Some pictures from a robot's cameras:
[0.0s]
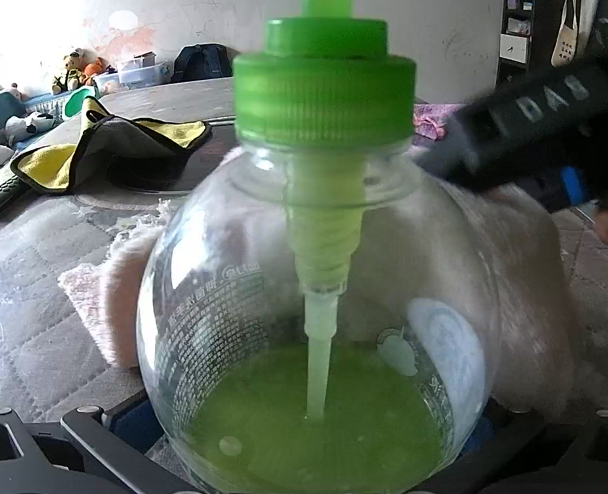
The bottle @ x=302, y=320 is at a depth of 7.9 cm.
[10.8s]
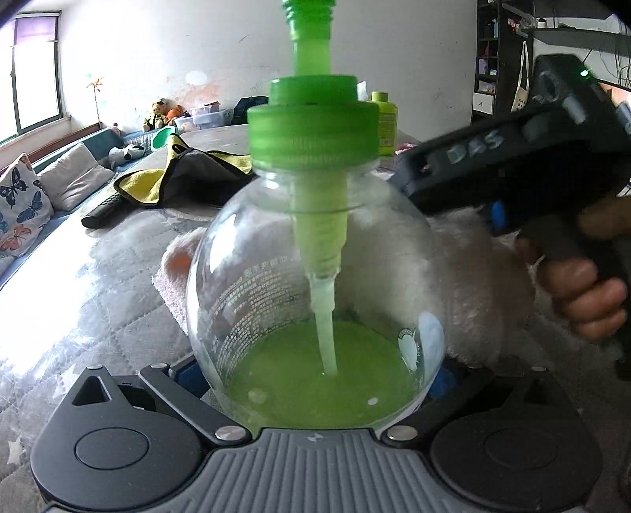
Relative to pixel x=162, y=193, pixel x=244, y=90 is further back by 176.2 cm.
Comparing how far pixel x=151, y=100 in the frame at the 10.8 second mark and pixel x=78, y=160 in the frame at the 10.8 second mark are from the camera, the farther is pixel x=151, y=100 in the frame at the 10.8 second mark.
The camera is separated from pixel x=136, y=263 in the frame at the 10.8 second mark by 23.4 cm.
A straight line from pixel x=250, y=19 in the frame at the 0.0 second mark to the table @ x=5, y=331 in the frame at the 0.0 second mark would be 239.0 cm long.
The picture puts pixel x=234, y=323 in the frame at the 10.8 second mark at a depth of 7.9 cm.
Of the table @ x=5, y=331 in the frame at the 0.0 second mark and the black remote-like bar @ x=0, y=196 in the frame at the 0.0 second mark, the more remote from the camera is the black remote-like bar.
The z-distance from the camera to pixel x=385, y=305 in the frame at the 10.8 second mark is 7.6 cm.
